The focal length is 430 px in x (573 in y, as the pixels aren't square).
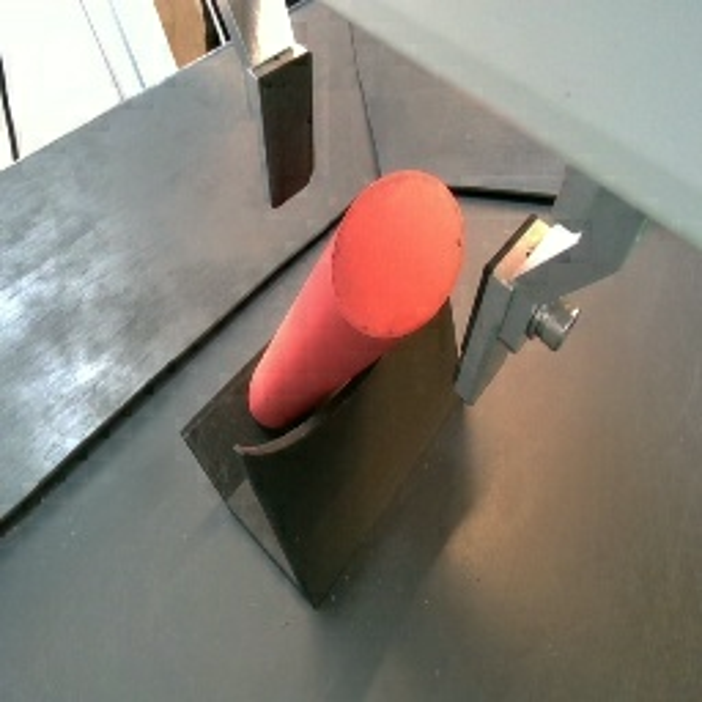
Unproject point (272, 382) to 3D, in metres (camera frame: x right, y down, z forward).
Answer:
(-0.033, 0.010, 0.203)

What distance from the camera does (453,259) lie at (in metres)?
0.137

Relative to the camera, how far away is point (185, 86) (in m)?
0.442

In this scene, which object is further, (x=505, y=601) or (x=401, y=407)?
(x=401, y=407)

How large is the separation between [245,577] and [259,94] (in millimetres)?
165

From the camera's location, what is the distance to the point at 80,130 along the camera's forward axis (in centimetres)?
39.6

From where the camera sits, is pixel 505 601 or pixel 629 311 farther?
pixel 629 311

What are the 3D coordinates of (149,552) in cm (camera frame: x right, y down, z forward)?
(-11.0, 8.5, 24.3)

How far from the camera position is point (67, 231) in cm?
36.5

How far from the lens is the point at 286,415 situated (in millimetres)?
220

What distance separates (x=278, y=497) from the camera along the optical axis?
16.3 centimetres

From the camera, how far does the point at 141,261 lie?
376mm

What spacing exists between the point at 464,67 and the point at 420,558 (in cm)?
15.8

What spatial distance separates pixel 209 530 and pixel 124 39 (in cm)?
44.3

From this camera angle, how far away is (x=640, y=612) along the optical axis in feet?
0.493

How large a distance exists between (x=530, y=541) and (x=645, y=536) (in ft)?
0.137

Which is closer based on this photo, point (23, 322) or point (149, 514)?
point (149, 514)

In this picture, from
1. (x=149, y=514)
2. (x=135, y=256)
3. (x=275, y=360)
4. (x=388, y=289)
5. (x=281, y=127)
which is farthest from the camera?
(x=135, y=256)

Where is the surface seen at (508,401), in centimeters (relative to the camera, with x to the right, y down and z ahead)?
(8.9, 1.9, 22.9)

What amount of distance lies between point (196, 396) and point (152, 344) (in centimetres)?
6.2

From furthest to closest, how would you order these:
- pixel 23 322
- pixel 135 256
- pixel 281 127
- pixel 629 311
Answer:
pixel 135 256 → pixel 23 322 → pixel 629 311 → pixel 281 127

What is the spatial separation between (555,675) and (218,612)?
146mm

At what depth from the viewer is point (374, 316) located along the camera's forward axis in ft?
0.404
